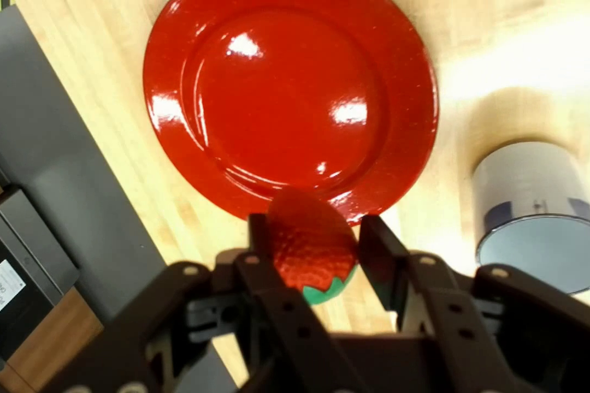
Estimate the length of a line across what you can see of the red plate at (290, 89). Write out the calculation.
Actual size ≈ 25.9 cm
Edge pixels: (149, 111), (437, 111)
Apparent size = 437 - 149 = 288 px
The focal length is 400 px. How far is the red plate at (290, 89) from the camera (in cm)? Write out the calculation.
Depth = focal length × actual size / apparent size = 400 × 25.9 / 288 = 36.0 cm
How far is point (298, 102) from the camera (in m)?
0.355
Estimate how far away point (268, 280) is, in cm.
11.3
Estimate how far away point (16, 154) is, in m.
2.361
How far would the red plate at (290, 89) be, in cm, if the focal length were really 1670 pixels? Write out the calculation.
Depth = focal length × actual size / apparent size = 1670 × 25.9 / 288 = 150.2 cm
